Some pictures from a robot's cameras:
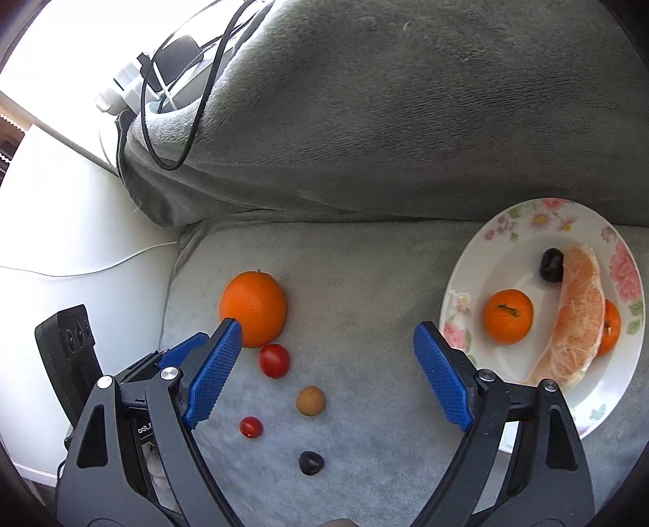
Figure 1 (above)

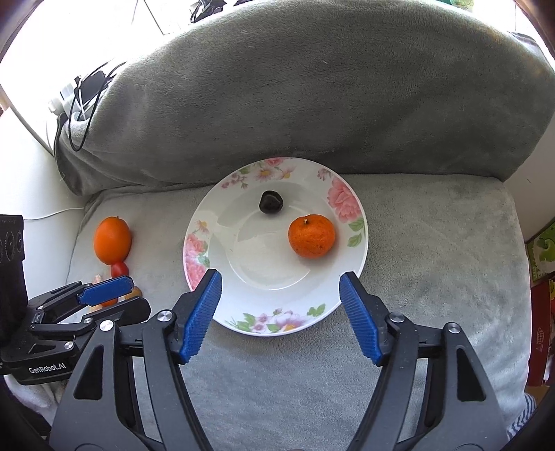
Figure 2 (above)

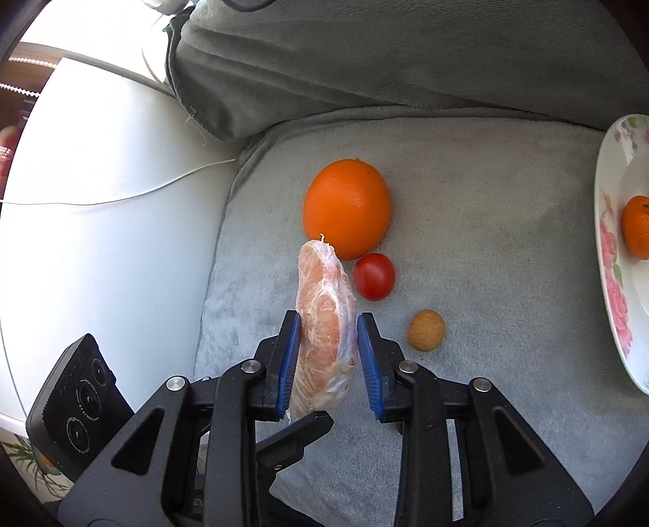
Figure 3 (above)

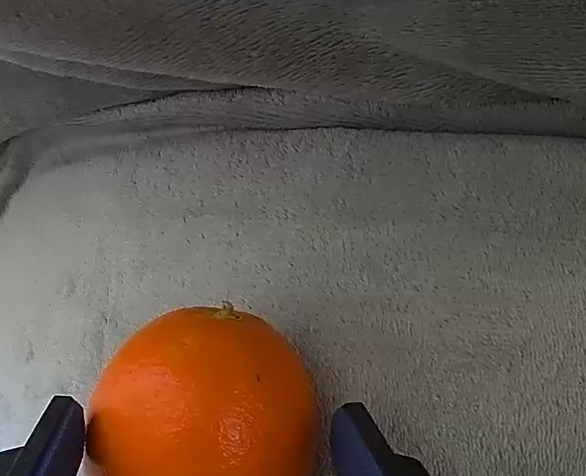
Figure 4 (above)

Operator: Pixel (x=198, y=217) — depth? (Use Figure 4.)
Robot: roughly 6.4 inches
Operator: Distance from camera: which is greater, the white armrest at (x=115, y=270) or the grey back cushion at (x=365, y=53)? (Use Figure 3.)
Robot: the white armrest
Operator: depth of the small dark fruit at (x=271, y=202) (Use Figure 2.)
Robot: roughly 8.5 inches
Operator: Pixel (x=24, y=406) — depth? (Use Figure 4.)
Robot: roughly 7.5 inches
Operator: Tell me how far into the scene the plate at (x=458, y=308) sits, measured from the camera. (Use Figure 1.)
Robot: roughly 5.7 inches
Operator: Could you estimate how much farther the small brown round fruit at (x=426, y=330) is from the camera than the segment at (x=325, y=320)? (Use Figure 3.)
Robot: roughly 1.0 inches
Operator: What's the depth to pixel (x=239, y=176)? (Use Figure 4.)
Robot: roughly 6.3 inches
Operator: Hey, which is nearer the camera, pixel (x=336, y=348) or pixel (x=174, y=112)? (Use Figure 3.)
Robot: pixel (x=336, y=348)
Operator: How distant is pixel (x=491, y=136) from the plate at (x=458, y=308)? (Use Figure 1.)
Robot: roughly 4.2 inches
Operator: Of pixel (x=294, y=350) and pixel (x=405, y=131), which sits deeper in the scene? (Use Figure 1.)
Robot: pixel (x=294, y=350)
